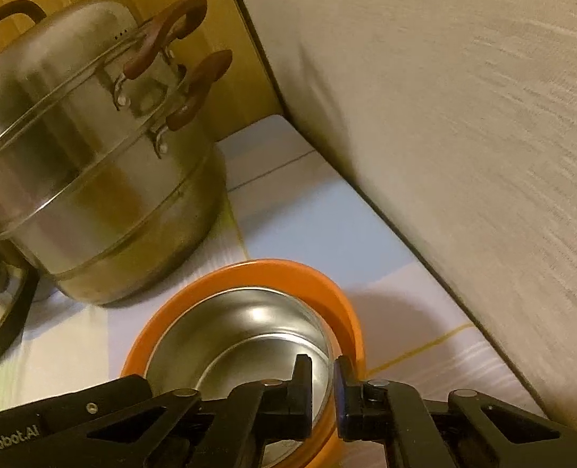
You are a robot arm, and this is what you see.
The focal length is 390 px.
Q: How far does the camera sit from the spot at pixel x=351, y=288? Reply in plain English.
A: The depth of the spot at pixel x=351, y=288 is 304 mm.
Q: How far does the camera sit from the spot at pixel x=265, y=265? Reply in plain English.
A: The depth of the spot at pixel x=265, y=265 is 226 mm.
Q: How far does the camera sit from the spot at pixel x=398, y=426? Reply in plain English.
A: The depth of the spot at pixel x=398, y=426 is 73 mm.
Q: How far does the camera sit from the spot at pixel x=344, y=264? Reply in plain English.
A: The depth of the spot at pixel x=344, y=264 is 324 mm.
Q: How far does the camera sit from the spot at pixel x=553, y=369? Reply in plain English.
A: The depth of the spot at pixel x=553, y=369 is 168 mm.
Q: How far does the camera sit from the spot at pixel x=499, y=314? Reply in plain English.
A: The depth of the spot at pixel x=499, y=314 is 213 mm.
